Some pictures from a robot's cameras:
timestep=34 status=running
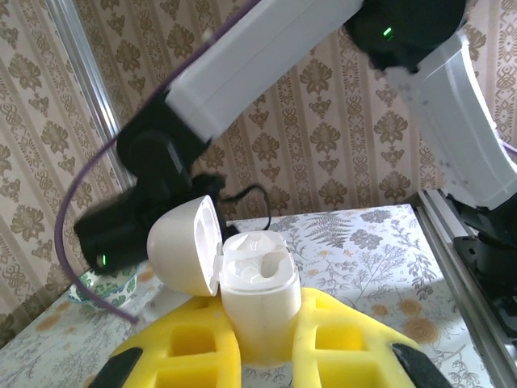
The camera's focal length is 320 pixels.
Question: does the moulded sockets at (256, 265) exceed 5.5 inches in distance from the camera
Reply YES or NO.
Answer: NO

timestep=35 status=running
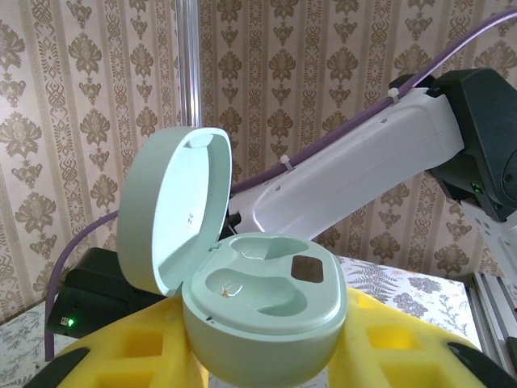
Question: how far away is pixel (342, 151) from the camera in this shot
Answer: It's roughly 9.1 inches from the lens.

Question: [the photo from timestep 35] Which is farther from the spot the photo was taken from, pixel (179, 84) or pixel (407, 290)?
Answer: Pixel (179, 84) is more distant.

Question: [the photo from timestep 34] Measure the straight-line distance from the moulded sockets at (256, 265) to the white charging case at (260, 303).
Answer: Roughly 0.5 inches in a straight line.

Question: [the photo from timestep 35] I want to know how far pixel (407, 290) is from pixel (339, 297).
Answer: Just about 24.8 inches.

